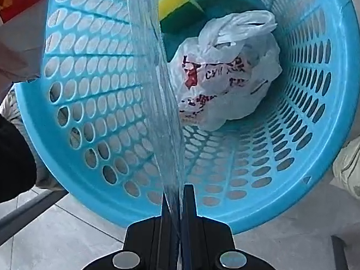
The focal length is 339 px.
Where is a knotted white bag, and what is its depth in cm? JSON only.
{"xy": [226, 69], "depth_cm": 36.3}
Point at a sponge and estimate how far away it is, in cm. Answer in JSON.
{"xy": [177, 9], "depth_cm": 39.3}
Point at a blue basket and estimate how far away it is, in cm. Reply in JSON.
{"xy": [330, 107], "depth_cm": 21.1}
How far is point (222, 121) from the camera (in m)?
0.399
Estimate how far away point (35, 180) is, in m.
0.430
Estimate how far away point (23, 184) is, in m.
0.412
